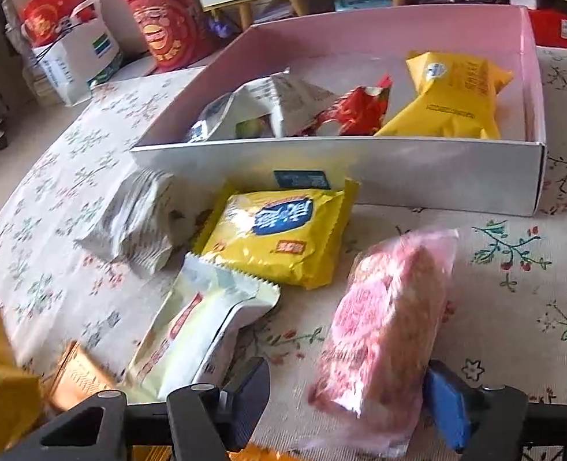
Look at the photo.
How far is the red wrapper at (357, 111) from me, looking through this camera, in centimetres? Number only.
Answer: 23.1
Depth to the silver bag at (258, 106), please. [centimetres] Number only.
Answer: 25.7
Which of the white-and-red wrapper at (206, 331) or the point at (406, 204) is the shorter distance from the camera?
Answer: white-and-red wrapper at (206, 331)
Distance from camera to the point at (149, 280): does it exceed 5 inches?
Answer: Yes.
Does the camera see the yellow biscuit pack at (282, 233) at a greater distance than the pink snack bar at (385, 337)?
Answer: Yes.
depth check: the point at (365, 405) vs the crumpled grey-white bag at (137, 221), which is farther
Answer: crumpled grey-white bag at (137, 221)
